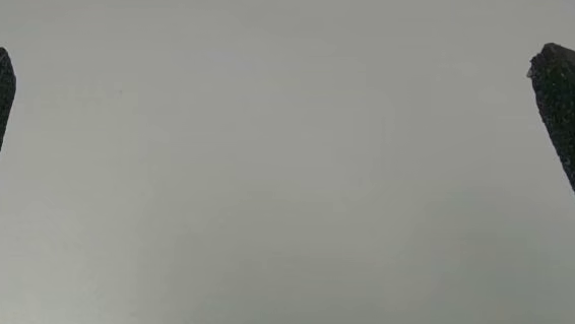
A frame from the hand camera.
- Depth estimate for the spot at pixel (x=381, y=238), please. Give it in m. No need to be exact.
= 0.27
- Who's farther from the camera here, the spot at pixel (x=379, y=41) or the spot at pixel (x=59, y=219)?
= spot at pixel (x=379, y=41)
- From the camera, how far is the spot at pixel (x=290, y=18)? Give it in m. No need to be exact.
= 0.36
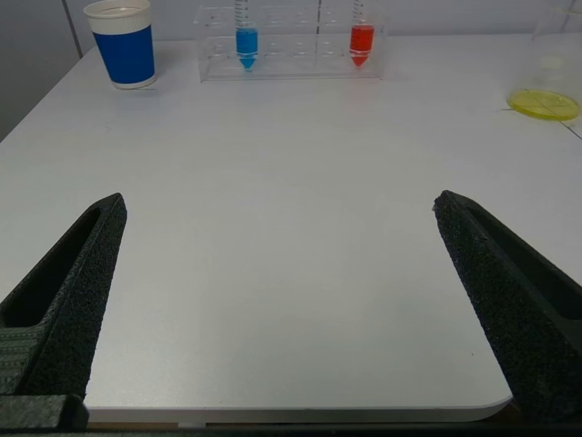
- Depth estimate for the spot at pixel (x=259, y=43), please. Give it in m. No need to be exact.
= 0.57
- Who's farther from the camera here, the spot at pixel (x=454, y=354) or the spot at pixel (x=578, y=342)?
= spot at pixel (x=454, y=354)
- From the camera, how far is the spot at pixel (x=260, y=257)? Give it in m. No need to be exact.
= 0.29
